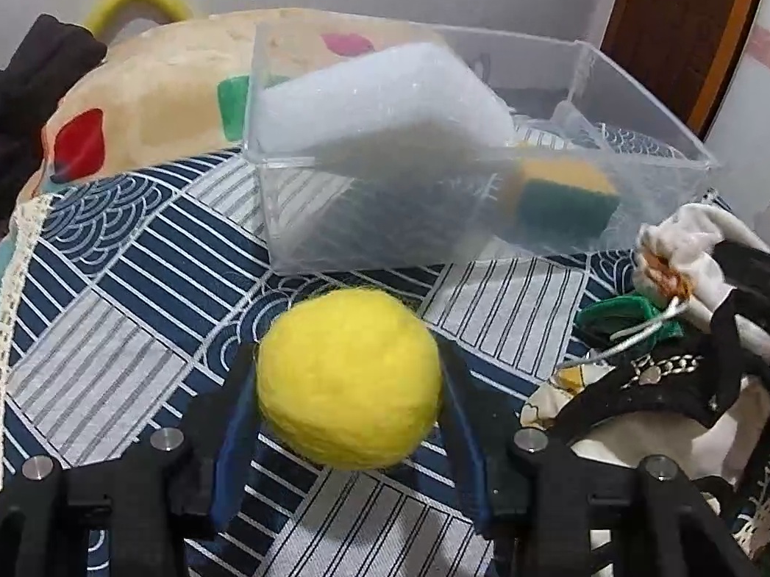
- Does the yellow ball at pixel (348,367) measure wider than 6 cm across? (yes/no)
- No
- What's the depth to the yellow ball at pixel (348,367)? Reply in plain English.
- The camera is separated from the yellow ball at pixel (348,367) by 9.7 cm.
